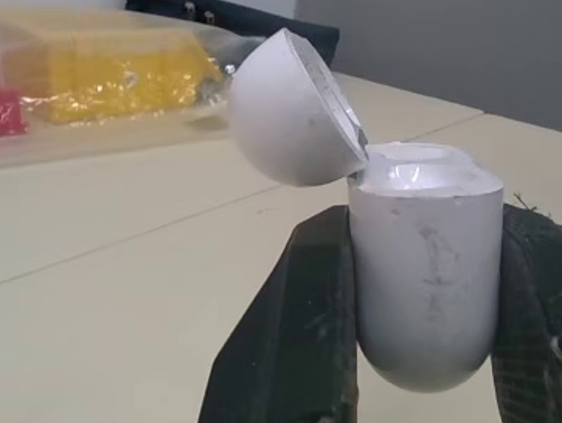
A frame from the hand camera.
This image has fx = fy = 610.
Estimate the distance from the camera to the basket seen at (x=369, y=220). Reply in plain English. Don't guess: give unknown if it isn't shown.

unknown

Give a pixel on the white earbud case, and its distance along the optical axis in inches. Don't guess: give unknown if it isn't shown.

(x=427, y=266), 2.9 inches

